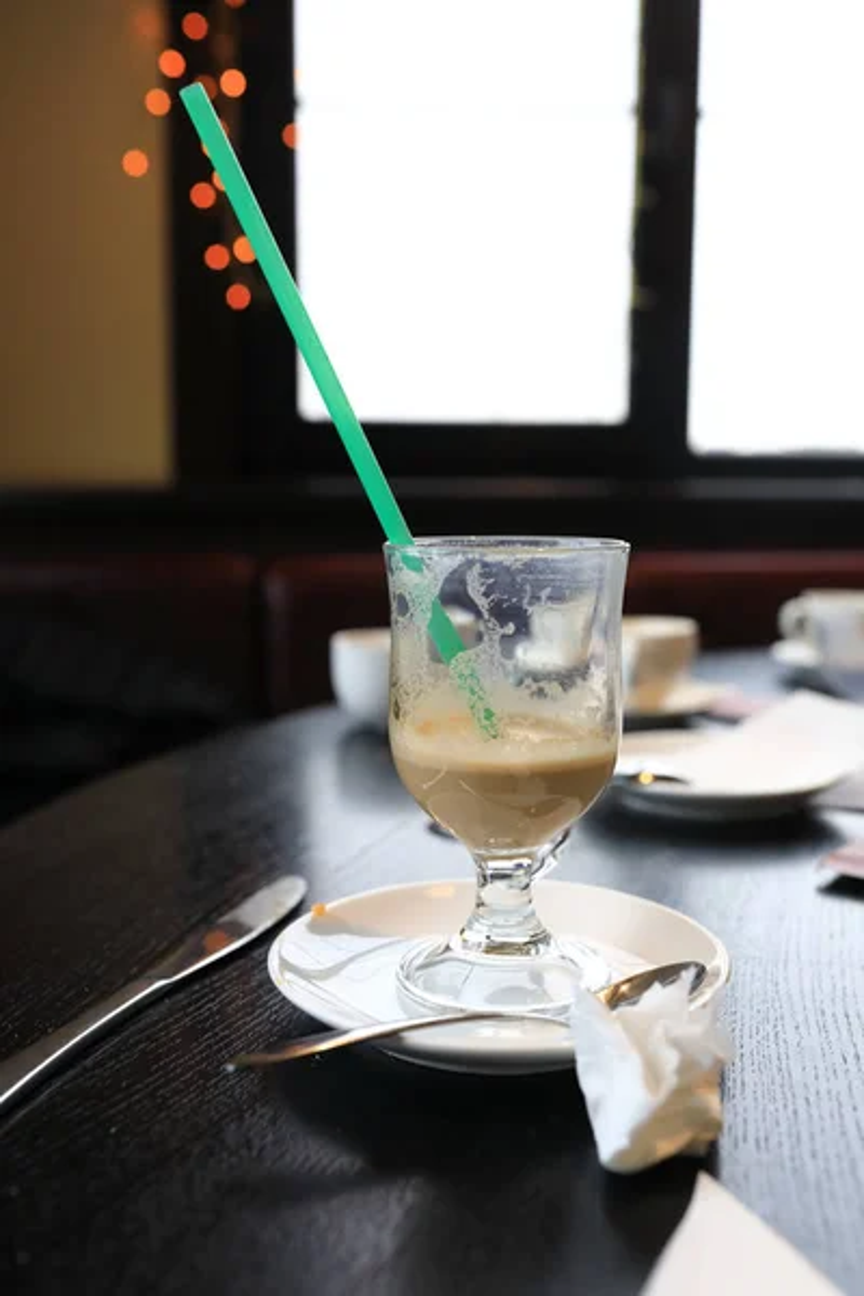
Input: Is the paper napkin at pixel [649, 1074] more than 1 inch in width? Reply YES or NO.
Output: YES
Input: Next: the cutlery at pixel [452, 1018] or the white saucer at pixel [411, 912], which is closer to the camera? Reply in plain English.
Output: The cutlery is the nearer one.
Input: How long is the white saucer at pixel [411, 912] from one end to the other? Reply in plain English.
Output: 6 inches or so.
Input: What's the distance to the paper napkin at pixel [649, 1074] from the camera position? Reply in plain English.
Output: The depth is 21 inches.
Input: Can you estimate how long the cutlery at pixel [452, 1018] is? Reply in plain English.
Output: I'd say 6 inches.
